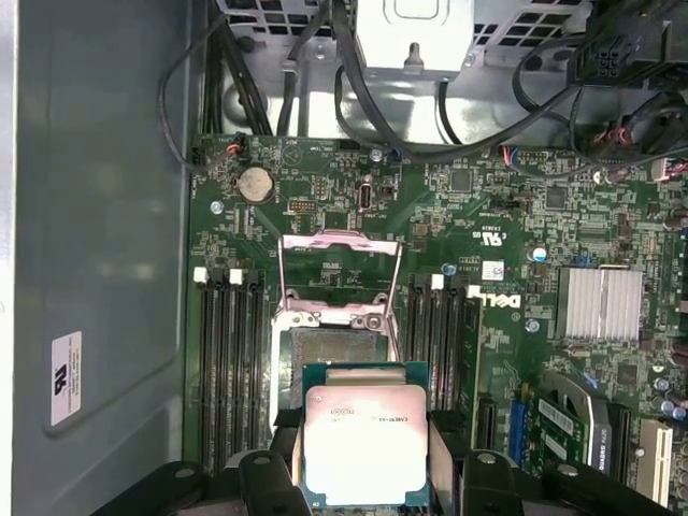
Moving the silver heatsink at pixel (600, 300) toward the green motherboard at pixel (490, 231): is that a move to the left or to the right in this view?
left
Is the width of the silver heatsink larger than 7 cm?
no
